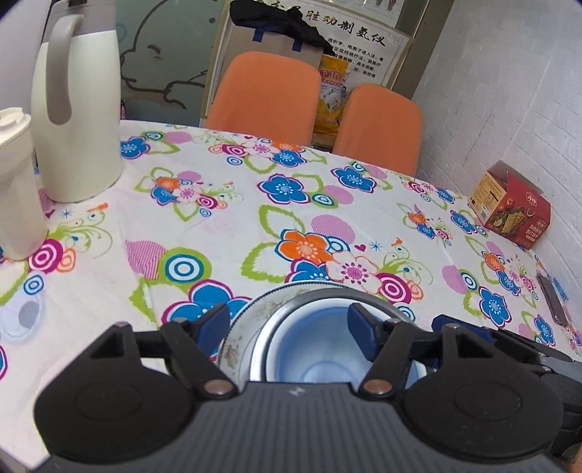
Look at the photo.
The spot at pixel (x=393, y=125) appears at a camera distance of 97.3 centimeters.
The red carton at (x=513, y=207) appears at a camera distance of 52.8 centimeters.
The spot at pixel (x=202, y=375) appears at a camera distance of 6.3 centimeters.
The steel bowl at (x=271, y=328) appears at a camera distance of 16.7 centimeters.
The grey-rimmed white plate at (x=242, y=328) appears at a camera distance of 18.0 centimeters.
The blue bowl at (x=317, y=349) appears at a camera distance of 19.1 centimeters.
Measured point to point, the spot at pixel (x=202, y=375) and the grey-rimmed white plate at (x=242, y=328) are 12.0 centimeters apart.
